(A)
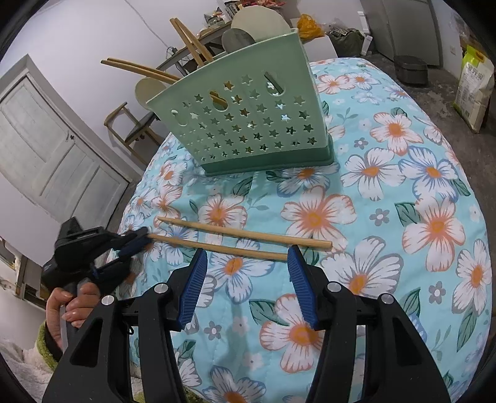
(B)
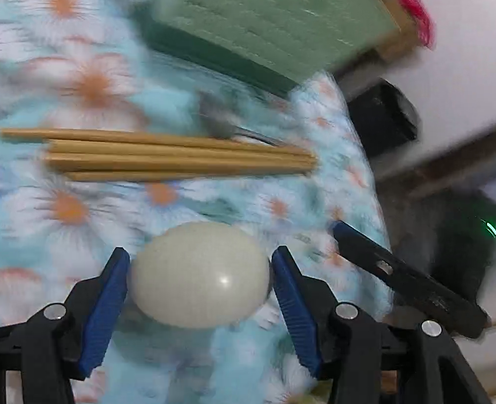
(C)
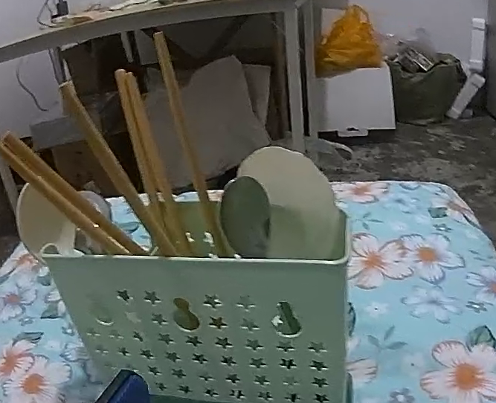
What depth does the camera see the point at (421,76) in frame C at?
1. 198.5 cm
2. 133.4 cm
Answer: 1
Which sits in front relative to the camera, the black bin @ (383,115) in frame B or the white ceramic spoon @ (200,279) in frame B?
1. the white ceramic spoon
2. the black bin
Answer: 1
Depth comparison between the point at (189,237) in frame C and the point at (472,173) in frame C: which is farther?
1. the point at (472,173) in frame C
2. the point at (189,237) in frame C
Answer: 1
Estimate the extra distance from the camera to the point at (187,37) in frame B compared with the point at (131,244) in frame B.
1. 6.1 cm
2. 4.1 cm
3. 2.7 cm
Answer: 1
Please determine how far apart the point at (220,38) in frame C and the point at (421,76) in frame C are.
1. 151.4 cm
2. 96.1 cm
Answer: 2
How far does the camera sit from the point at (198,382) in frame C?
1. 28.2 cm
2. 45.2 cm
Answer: 1
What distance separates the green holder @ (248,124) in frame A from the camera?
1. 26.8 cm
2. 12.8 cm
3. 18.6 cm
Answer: 3
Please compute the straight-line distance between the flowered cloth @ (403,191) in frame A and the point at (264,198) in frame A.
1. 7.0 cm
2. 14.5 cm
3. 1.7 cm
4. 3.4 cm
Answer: 2
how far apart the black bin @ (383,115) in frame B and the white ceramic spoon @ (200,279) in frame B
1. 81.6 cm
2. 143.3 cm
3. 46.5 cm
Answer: 2
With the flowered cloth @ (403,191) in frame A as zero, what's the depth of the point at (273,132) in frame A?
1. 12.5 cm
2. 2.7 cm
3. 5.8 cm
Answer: 3
